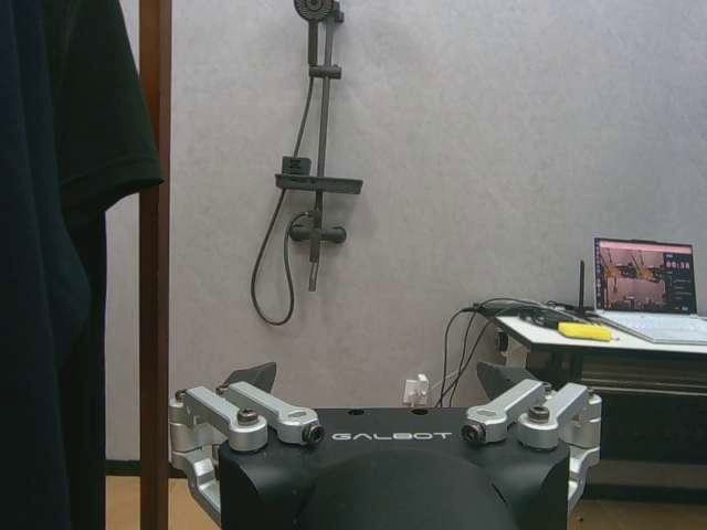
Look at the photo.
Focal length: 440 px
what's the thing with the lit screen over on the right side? it's an open laptop sitting on a table.
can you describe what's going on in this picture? a black and silver robot gripper points into a room with a pale grey wall. dark clothes hang on the left by a brown post, and a shower set is mounted on the wall. on the right there's a table with an open laptop, some cables and a yellow object.
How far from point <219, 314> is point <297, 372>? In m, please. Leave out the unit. 0.35
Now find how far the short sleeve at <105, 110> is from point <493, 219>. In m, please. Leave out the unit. 1.40
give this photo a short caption robot gripper facing a wall-mounted shower set
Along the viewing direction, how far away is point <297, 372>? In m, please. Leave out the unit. 1.60
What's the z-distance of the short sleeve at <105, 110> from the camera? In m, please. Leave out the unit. 0.32
